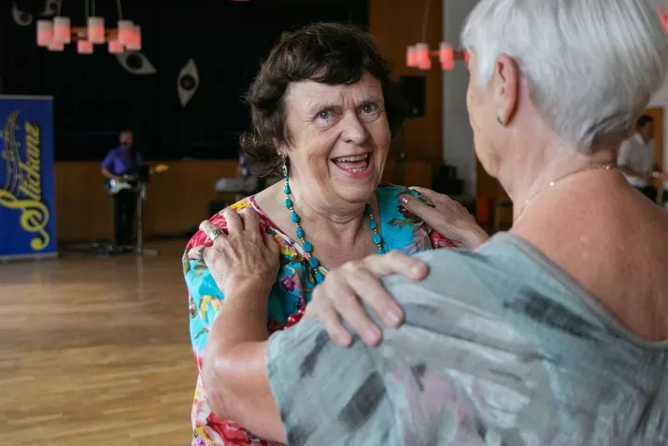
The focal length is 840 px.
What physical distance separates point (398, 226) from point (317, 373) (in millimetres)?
967

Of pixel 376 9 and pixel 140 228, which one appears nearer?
pixel 140 228

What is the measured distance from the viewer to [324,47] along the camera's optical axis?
5.17 ft

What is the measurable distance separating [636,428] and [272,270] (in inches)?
29.1

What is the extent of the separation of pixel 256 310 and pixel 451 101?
49.9 ft

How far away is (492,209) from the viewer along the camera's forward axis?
15.1 meters

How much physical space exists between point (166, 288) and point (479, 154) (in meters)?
7.74

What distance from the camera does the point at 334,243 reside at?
5.46 ft

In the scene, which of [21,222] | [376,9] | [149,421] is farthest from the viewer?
[376,9]

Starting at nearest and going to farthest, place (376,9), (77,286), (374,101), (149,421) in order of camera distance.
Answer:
(374,101) < (149,421) < (77,286) < (376,9)

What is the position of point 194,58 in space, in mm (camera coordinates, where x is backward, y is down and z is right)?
(-14468, -2809, -2369)

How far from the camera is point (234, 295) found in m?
1.19

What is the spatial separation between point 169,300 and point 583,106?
720cm

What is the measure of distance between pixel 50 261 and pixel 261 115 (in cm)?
949

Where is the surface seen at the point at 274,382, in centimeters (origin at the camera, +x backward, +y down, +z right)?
(-81, 15, -6)

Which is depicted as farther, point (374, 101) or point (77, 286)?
point (77, 286)

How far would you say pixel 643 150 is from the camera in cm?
930

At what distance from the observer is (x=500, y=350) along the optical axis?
29.5 inches

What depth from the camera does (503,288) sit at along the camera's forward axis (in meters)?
0.75

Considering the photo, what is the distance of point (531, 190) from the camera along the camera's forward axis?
2.82 feet

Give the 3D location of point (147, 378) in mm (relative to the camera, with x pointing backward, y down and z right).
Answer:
(-5240, 940, -1131)

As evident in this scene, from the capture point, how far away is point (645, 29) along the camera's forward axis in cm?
81

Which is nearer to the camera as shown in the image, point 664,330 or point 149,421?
point 664,330
